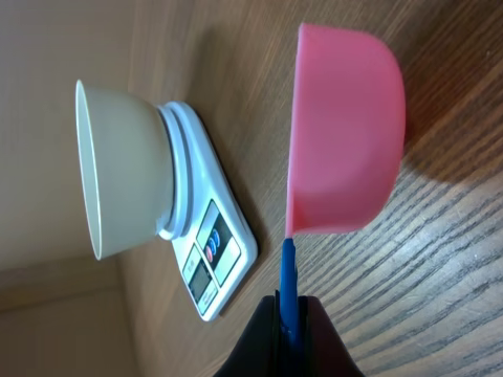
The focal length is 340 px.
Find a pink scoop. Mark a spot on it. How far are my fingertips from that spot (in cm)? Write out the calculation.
Where the fingertips would meet: at (291, 312), depth ~ 9.5 cm
Pink scoop: at (348, 122), depth ~ 9.5 cm
Forward = object depth - fingertip depth = 9.5 - 9.5 = 0.0 cm
Right of the fingertips ~ 1.6 cm
Down from the fingertips ~ -5.3 cm
Straight-line distance = sqrt(forward**2 + right**2 + down**2) = sqrt(0.0**2 + 1.6**2 + (-5.3)**2) = 5.5 cm
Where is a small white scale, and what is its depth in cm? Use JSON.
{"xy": [208, 231], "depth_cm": 30.2}
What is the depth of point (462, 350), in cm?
13.8
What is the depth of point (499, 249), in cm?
12.3
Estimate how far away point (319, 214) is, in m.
0.102
